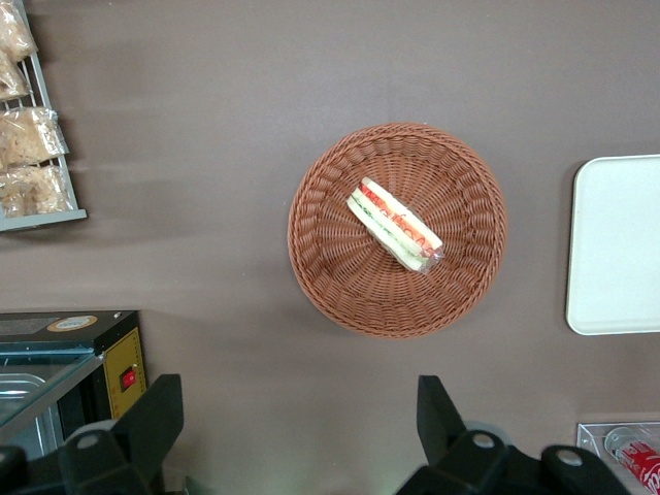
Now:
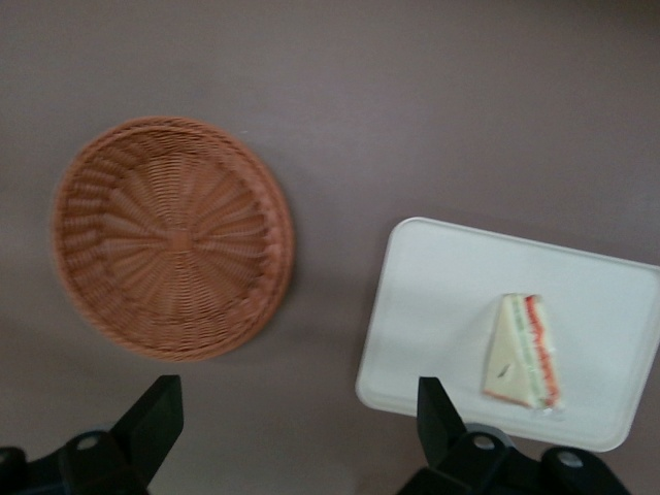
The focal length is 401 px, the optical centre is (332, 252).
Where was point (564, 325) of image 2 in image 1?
out of view
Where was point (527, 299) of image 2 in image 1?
out of view
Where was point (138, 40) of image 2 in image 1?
[316, 65]
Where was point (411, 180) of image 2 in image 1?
[585, 126]
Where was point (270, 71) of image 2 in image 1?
[439, 61]
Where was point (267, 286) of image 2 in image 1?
[483, 252]
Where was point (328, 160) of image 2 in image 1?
[506, 127]
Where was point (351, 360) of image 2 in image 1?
[556, 299]
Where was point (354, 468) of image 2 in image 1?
[574, 392]
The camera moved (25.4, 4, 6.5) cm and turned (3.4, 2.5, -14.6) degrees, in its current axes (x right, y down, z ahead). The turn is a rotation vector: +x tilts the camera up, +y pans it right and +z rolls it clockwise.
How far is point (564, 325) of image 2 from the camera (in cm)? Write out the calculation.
In image 1: out of view, so can't triangulate
Estimated depth ≈ 53.1 cm
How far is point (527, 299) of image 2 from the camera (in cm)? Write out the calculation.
In image 1: out of view, so can't triangulate
Estimated depth ≈ 51.8 cm
